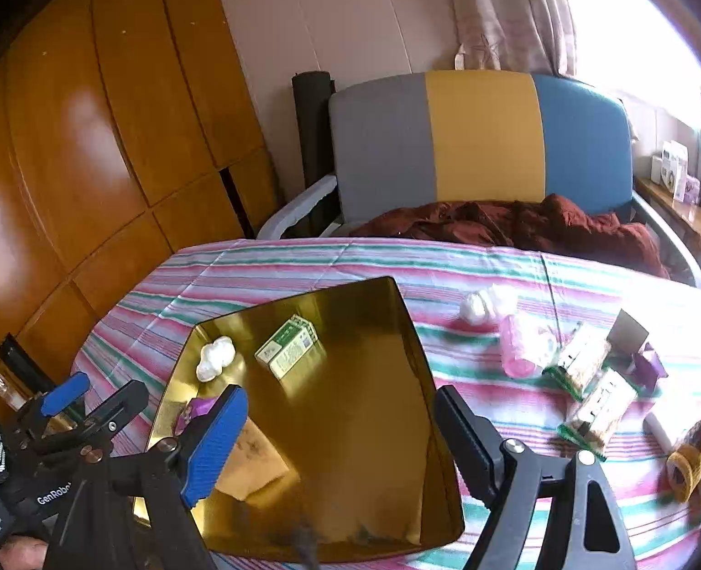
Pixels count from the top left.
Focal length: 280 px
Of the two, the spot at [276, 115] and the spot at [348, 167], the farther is the spot at [276, 115].
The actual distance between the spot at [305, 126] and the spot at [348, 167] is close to 29.4 centimetres.
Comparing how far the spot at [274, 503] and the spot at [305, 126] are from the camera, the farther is the spot at [305, 126].
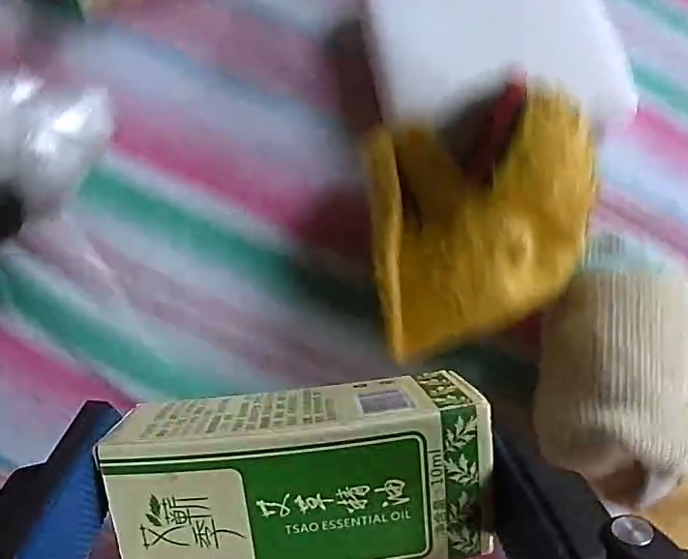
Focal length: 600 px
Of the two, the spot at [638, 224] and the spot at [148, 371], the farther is the spot at [638, 224].
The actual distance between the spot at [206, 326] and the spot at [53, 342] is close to 5.0 centimetres.
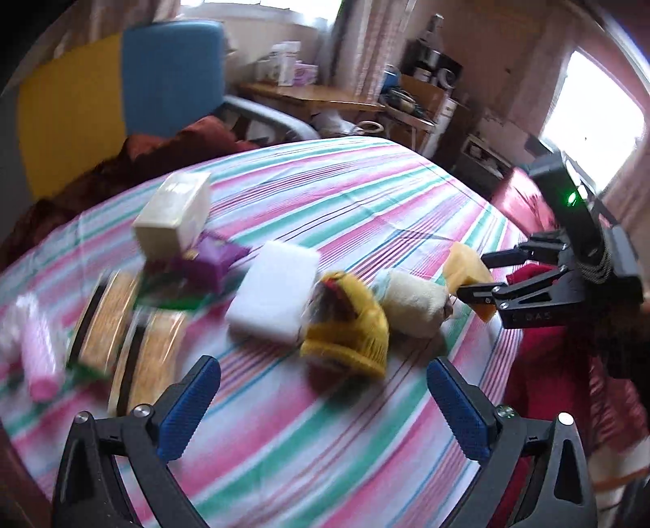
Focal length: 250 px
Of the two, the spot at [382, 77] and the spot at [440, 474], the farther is the spot at [382, 77].
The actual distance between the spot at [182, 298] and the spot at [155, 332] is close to 5.2 centimetres.
